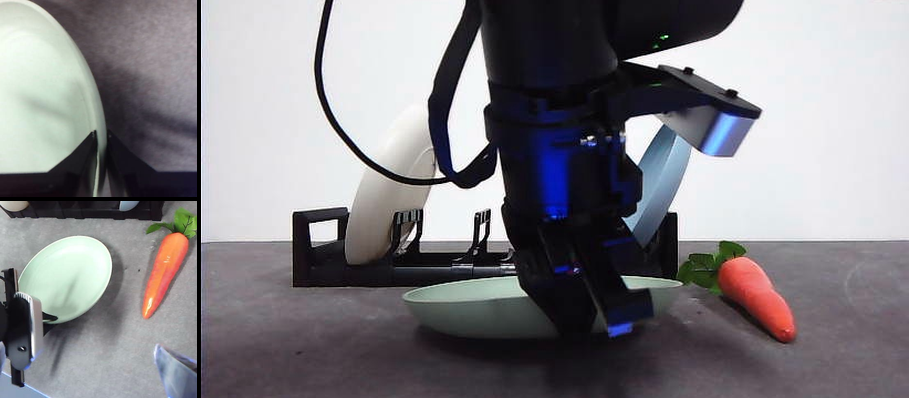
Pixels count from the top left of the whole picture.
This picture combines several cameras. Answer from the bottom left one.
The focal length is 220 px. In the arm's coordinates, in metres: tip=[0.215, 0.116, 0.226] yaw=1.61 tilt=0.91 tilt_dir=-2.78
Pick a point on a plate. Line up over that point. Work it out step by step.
Plate: pixel (68, 275)
Going straight down, the gripper lands at: (136, 391)
Gap right in the image: about -0.110 m
Gap up in the image: about 0.222 m
Image right, in the arm's axes = (cos(yaw), sin(yaw)) = (cos(1.61), sin(1.61)) = (-0.039, 0.999)
Image up, in the arm's axes = (-sin(yaw), cos(yaw)) = (-0.999, -0.039)
Move = gap right * image right + gap up * image up = -0.110 * (-0.039, 0.999) + 0.222 * (-0.999, -0.039) = (-0.217, -0.119) m
New position = tip + move = (0.215, 0.116) + (-0.217, -0.119) = (-0.002, -0.003) m
Length of the move = sqrt((-0.217)^2 + (-0.119)^2) = 0.247 m
Already lined up (within 0.02 m)? 0.247 >= 0.02, so no
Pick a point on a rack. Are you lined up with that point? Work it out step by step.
Rack: pixel (82, 212)
Going straight down, the gripper lands at: (136, 391)
Gap right in the image: about -0.070 m
Gap up in the image: about 0.356 m
Image right, in the arm's axes = (cos(yaw), sin(yaw)) = (cos(1.61), sin(1.61)) = (-0.039, 0.999)
Image up, in the arm's axes = (-sin(yaw), cos(yaw)) = (-0.999, -0.039)
Move = gap right * image right + gap up * image up = -0.070 * (-0.039, 0.999) + 0.356 * (-0.999, -0.039) = (-0.353, -0.084) m
New position = tip + move = (0.215, 0.116) + (-0.353, -0.084) = (-0.138, 0.032) m
Length of the move = sqrt((-0.353)^2 + (-0.084)^2) = 0.363 m
Lined up (within 0.02 m)? 0.363 >= 0.02, so no
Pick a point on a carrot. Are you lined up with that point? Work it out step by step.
Carrot: pixel (162, 272)
Going straight down, the gripper lands at: (136, 391)
Gap right in the image: about 0.062 m
Gap up in the image: about 0.164 m
Image right, in the arm's axes = (cos(yaw), sin(yaw)) = (cos(1.61), sin(1.61)) = (-0.039, 0.999)
Image up, in the arm's axes = (-sin(yaw), cos(yaw)) = (-0.999, -0.039)
Move = gap right * image right + gap up * image up = 0.062 * (-0.039, 0.999) + 0.164 * (-0.999, -0.039) = (-0.166, 0.056) m
New position = tip + move = (0.215, 0.116) + (-0.166, 0.056) = (0.049, 0.172) m
Length of the move = sqrt((-0.166)^2 + 0.056^2) = 0.175 m
Lined up (within 0.02 m)? 0.175 >= 0.02, so no
